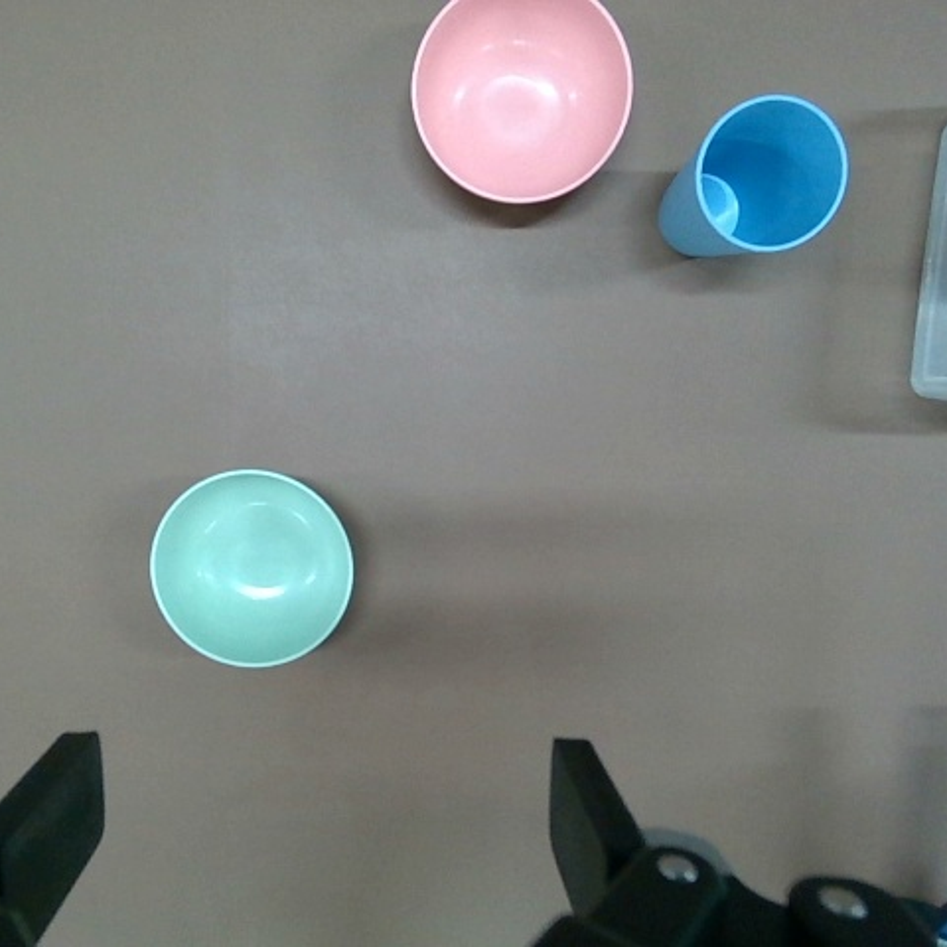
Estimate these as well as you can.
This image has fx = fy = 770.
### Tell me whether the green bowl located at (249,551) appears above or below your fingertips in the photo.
Above.

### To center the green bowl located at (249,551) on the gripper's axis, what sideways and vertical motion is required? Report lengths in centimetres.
Left by 8.4 cm / down by 4.1 cm.

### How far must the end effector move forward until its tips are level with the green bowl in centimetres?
39.4 cm.

